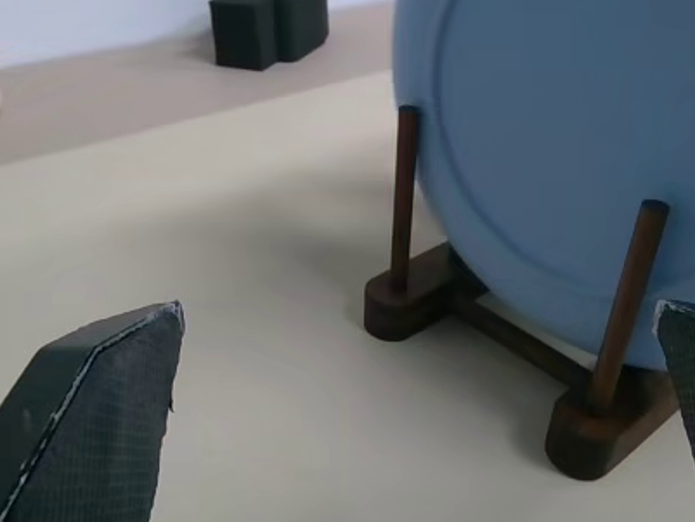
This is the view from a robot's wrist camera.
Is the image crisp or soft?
The image is rather soft, with the background somewhat blurry.

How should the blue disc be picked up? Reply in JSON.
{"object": "blue disc", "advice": "Grip it gently by the rim and lift it straight up, clear of the upright pegs."}

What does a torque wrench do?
A torque wrench tightens a fastener to a set torque.

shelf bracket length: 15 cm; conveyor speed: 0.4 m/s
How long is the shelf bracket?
The shelf bracket is 15 cm long.

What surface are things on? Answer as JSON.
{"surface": "a smooth, pale, off-white flat surface"}

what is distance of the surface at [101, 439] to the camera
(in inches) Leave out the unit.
2.9

